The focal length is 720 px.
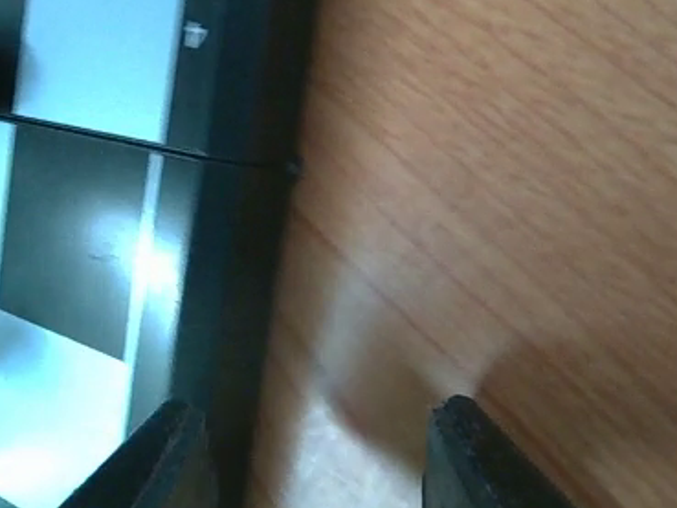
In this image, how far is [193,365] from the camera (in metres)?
0.11

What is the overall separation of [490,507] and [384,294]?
0.04 metres

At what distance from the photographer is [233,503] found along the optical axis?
0.383 feet

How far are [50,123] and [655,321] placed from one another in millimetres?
93

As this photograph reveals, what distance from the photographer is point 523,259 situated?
3.66 inches

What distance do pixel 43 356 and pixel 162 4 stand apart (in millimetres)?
60

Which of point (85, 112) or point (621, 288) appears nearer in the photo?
point (621, 288)

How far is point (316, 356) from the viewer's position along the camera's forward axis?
10.9 centimetres

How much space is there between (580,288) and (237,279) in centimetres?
4.7

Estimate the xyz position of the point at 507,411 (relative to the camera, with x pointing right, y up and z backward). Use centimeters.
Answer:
(2.2, -2.0, -9.6)

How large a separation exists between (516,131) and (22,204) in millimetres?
81

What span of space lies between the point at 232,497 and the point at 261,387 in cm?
1.8

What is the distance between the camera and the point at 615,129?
0.283ft

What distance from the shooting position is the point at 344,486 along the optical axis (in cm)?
10.9

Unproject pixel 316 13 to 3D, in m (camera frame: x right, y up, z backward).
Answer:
(-0.003, 0.036, -0.104)

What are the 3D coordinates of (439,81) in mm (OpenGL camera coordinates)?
(14, 23, -96)

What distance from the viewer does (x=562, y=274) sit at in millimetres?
91

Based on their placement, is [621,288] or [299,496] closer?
[621,288]

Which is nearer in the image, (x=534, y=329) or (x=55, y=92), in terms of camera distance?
(x=534, y=329)

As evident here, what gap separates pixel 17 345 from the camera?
0.396 feet

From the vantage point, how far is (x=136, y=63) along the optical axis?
0.10 m
